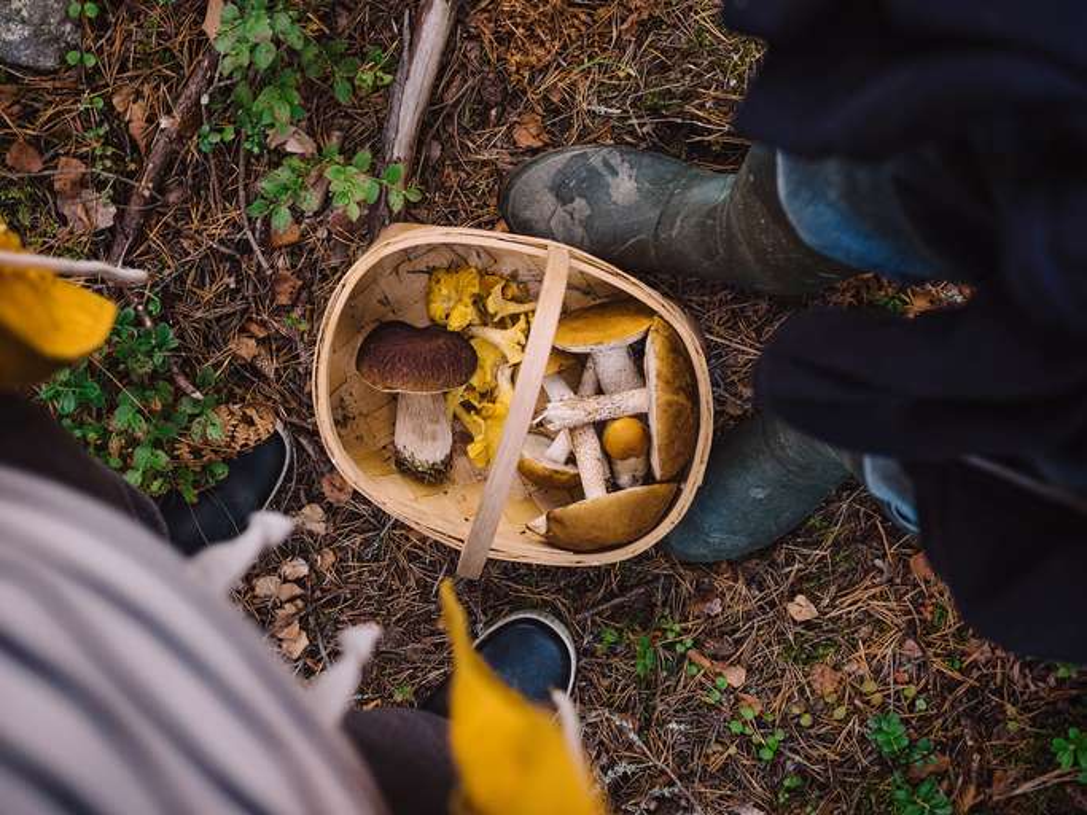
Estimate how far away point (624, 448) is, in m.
1.878
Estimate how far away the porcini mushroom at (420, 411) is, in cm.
184.4
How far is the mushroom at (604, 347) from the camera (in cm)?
188.4
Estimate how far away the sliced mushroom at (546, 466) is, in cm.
194.6
